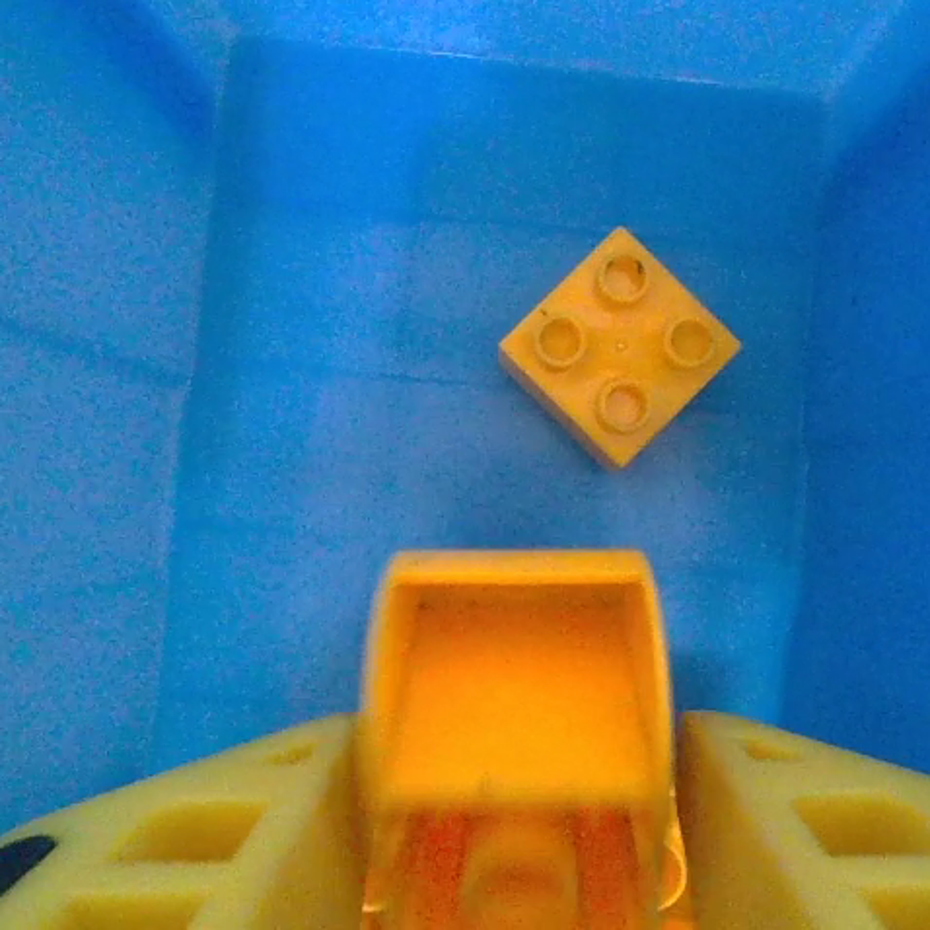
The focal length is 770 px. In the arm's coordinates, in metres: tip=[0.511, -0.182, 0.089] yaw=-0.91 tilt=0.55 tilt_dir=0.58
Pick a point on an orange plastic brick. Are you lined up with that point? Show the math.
Orange plastic brick: at (514, 699)
Where the gripper would land: (524, 754)
Gap right in the image ~ -0.001 m
Gap up in the image ~ 0.007 m
Image right, in the arm's axes = (cos(yaw), sin(yaw)) = (cos(-0.91), sin(-0.91)) = (0.614, -0.790)
Image up, in the arm's axes = (-sin(yaw), cos(yaw)) = (0.790, 0.614)
Move = gap right * image right + gap up * image up = -0.001 * (0.614, -0.790) + 0.007 * (0.790, 0.614) = (0.005, 0.005) m
Target = tip + move = (0.511, -0.182) + (0.005, 0.005) = (0.516, -0.177) m
Length of the move = sqrt(0.005**2 + 0.005**2) = 0.007 m
Lined up (within 0.02 m)? 0.007 < 0.02, so yes
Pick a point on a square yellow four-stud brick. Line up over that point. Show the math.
Square yellow four-stud brick: at (621, 347)
Where the gripper would land: (524, 754)
Gap right in the image ~ 0.021 m
Gap up in the image ~ 0.061 m
Image right, in the arm's axes = (cos(yaw), sin(yaw)) = (cos(-0.91), sin(-0.91)) = (0.614, -0.790)
Image up, in the arm's axes = (-sin(yaw), cos(yaw)) = (0.790, 0.614)
Move = gap right * image right + gap up * image up = 0.021 * (0.614, -0.790) + 0.061 * (0.790, 0.614) = (0.061, 0.021) m
Target = tip + move = (0.511, -0.182) + (0.061, 0.021) = (0.572, -0.161) m
Length of the move = sqrt(0.061**2 + 0.021**2) = 0.065 m
Lined up before moving (within 0.02 m)? 0.065 >= 0.02, so no
